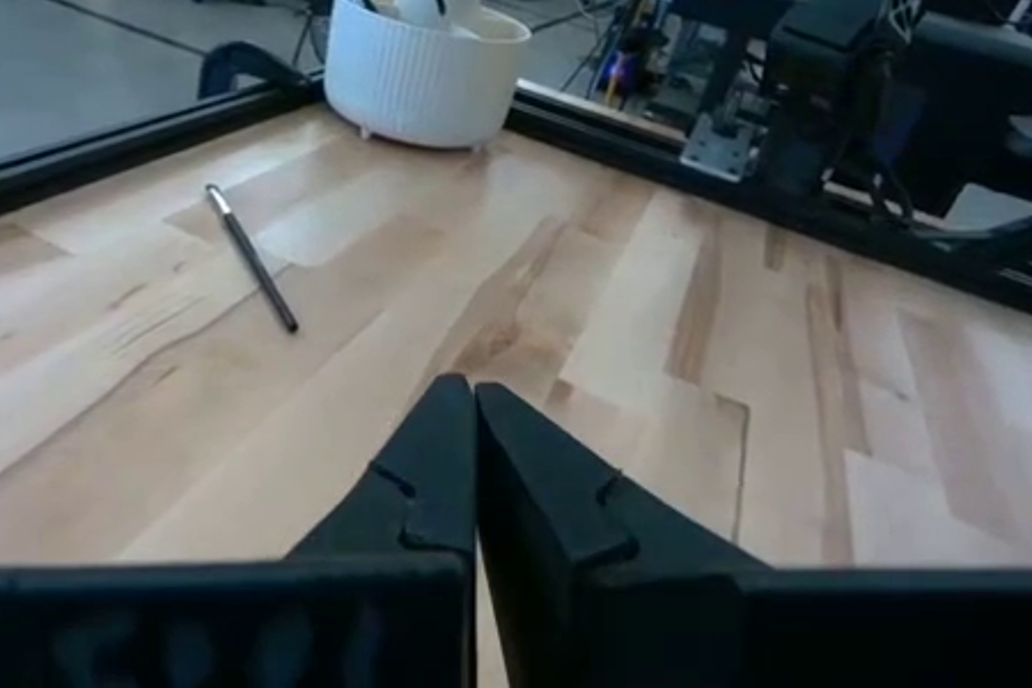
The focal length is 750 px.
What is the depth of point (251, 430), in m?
0.276
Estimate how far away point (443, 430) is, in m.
0.086
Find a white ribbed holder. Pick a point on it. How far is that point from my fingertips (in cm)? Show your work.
Where the fingertips would meet: at (481, 411), depth ≈ 11.0 cm
White ribbed holder: at (418, 81), depth ≈ 51.5 cm
Forward = object depth - fingertip depth = 51.5 - 11.0 = 40.5 cm
Right of the fingertips ≈ -0.6 cm
Down from the fingertips ≈ -15.8 cm
Distance = sqrt(forward^2 + right^2 + down^2) = sqrt(40.5^2 + (-0.6)^2 + (-15.8)^2) = 43.5 cm
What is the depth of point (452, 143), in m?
0.550
